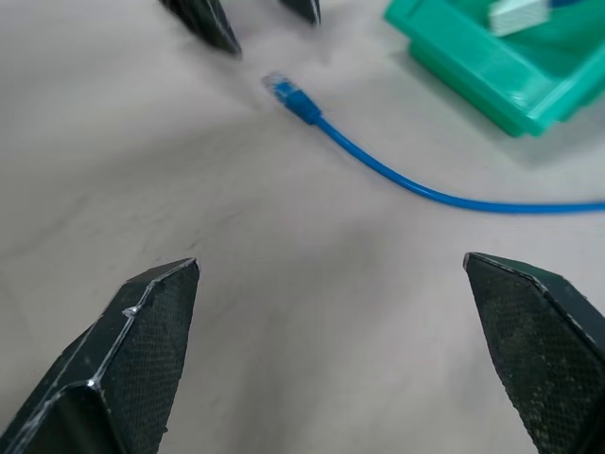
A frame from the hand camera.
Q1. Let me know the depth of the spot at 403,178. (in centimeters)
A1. 18.8

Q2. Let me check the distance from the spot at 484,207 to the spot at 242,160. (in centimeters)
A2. 12.3

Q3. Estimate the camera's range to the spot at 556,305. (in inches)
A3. 2.6

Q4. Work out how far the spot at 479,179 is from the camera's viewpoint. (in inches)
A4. 7.8

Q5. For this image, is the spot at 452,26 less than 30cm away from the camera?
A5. Yes

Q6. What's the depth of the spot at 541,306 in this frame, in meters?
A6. 0.070

